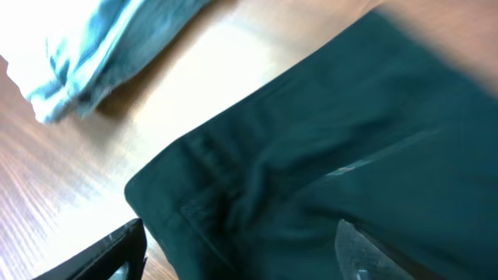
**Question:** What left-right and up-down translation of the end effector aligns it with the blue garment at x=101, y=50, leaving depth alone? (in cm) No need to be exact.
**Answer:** Left 14 cm; up 5 cm

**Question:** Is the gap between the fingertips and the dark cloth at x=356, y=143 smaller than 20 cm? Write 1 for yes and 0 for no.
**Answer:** 1

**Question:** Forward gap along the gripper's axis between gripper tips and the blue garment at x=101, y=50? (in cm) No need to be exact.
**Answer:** Approximately 17 cm

